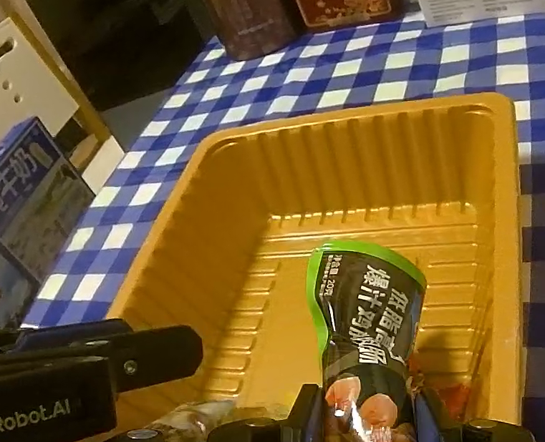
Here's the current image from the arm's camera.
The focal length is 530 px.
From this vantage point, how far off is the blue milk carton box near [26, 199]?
875 millimetres
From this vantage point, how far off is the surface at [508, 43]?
439 millimetres
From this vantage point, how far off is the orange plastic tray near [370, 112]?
327 millimetres
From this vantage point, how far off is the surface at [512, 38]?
441 millimetres
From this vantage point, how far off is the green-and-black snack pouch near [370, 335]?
150 millimetres
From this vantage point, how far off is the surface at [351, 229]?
350 millimetres
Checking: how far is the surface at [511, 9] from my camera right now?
469 millimetres
